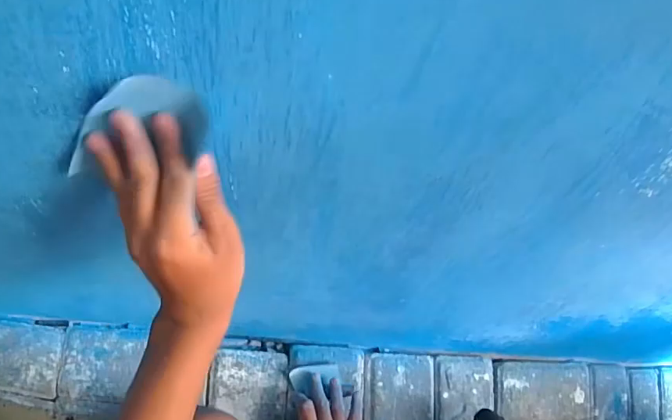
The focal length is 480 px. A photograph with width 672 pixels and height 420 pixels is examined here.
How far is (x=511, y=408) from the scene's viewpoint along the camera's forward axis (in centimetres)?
66.7

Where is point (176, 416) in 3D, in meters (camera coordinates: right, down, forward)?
(-0.105, 0.140, 0.290)

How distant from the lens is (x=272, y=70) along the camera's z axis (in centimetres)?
25.5

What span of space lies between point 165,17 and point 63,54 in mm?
65

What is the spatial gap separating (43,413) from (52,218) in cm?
34.2

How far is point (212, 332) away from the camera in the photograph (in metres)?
0.31

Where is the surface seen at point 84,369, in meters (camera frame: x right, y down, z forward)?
(-0.338, 0.213, 0.560)

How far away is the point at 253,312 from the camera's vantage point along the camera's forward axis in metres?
0.60

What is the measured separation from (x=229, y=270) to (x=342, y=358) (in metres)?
0.37

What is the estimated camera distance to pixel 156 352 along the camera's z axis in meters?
0.31

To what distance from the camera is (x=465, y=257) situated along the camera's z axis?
0.44m

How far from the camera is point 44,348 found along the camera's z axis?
558 millimetres

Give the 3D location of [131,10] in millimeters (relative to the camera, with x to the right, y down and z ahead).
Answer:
(-93, -104, 210)

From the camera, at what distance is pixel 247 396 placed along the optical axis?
59.4 centimetres

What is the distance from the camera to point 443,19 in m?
0.23

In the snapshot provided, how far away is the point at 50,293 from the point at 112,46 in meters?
0.41
